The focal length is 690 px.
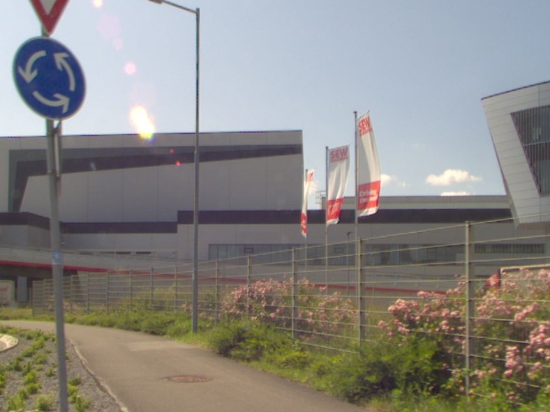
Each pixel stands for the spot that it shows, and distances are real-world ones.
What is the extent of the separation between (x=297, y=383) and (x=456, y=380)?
258 centimetres

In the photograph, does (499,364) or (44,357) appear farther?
(44,357)

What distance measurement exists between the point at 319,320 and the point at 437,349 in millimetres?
5716

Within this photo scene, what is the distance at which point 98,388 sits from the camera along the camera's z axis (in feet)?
30.4

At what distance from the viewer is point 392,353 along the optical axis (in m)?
8.59

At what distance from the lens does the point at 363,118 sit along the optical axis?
29.5m

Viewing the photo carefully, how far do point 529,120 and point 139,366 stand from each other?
51223 mm

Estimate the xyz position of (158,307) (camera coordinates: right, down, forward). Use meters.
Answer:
(-3.95, 3.29, 22.61)

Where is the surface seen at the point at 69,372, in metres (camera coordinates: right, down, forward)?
(-3.43, 2.66, 11.01)

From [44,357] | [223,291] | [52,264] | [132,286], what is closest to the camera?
[44,357]

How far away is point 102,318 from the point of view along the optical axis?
2542cm

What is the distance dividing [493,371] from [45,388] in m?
5.93

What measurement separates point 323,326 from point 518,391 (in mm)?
6361

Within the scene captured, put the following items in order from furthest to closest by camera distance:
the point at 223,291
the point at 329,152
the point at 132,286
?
the point at 329,152 > the point at 132,286 > the point at 223,291

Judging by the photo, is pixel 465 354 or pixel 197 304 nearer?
pixel 465 354

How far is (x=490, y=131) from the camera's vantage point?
199 ft

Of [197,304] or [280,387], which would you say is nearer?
[280,387]

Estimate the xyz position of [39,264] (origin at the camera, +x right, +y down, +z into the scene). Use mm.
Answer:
(-21700, 5148, 61326)

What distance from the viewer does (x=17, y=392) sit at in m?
9.03

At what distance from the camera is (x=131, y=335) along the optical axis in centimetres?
1956

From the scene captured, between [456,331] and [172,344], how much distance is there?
9.37 m

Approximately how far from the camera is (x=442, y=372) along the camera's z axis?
8119 millimetres

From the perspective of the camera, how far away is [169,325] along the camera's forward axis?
62.0ft
